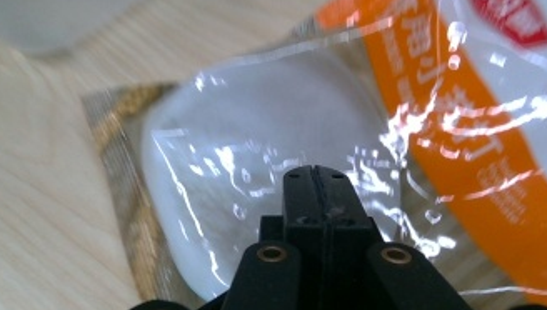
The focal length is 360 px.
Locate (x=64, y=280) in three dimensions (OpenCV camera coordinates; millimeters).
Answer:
(-75, 45, 129)

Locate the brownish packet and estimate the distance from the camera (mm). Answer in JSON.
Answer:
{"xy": [119, 169], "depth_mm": 150}

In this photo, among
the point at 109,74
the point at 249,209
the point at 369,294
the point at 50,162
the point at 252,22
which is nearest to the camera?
the point at 369,294

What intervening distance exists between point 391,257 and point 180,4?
0.179 metres

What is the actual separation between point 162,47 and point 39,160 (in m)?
0.077

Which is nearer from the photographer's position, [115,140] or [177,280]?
[177,280]

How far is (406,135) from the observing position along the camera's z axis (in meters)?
0.135

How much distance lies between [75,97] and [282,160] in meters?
0.108

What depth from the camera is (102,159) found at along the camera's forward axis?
0.500 feet

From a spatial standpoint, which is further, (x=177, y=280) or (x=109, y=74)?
(x=109, y=74)

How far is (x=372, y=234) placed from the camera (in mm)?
75

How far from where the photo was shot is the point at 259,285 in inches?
2.36

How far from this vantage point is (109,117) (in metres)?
0.162

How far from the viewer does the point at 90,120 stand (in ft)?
0.528

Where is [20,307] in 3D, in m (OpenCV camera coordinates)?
(-0.088, 0.053, 0.124)

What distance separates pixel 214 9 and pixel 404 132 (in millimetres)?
124

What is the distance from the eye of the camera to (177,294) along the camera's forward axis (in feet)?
0.391

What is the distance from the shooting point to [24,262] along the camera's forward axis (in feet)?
0.431
